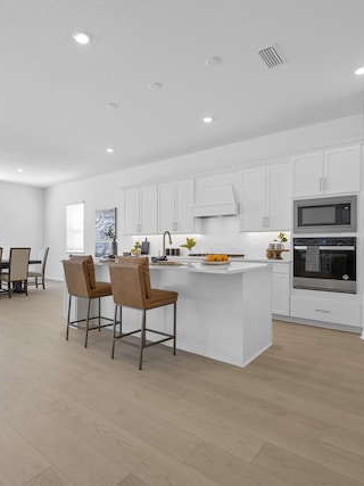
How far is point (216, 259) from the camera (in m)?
2.926
